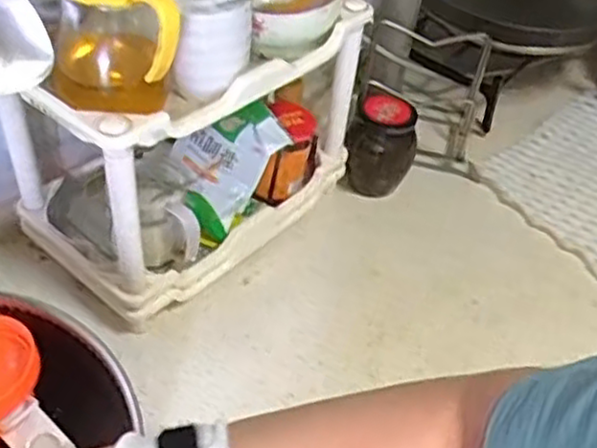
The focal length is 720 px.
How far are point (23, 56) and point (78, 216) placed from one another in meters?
0.301

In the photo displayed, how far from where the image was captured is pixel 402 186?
3.056ft

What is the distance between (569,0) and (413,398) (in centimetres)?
88.2

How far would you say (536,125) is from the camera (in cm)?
103.7

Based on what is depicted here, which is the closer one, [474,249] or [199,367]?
[199,367]

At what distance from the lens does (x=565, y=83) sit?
3.706 feet

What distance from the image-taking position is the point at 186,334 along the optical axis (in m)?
0.746

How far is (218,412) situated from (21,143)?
12.75 inches

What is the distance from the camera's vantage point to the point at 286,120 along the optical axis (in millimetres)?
801

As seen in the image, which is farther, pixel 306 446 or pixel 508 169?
pixel 508 169

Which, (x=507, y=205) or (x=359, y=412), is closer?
(x=359, y=412)

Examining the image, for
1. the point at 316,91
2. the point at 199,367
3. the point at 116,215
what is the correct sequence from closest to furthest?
the point at 116,215 < the point at 199,367 < the point at 316,91

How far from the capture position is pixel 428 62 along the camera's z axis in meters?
1.030

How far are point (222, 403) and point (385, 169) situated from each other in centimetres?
36.5

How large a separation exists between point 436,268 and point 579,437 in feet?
1.806

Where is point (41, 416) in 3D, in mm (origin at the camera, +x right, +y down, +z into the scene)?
(-199, 150, 560)

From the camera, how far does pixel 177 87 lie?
0.676 metres

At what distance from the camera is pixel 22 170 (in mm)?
733

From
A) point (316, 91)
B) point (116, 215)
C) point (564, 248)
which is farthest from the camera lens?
point (316, 91)

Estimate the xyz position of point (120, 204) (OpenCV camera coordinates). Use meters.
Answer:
(-0.150, -0.017, 0.613)

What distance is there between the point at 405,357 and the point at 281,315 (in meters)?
0.138

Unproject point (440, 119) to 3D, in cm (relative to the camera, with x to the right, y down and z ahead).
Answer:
(20.4, -15.1, 103.9)

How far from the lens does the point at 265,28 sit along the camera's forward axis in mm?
683
